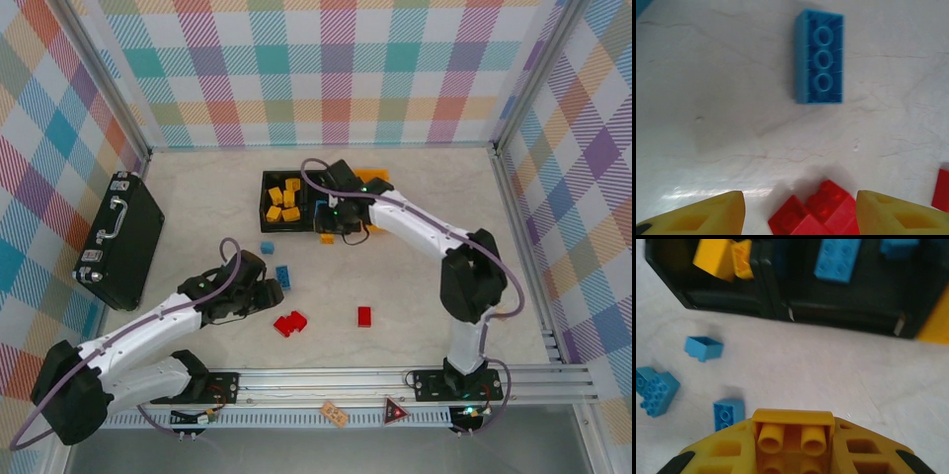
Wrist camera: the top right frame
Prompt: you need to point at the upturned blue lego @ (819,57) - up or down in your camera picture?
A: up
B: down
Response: A

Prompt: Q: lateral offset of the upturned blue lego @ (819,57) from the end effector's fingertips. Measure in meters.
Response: 0.015m to the right

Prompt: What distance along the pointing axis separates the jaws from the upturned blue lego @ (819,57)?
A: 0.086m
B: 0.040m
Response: A

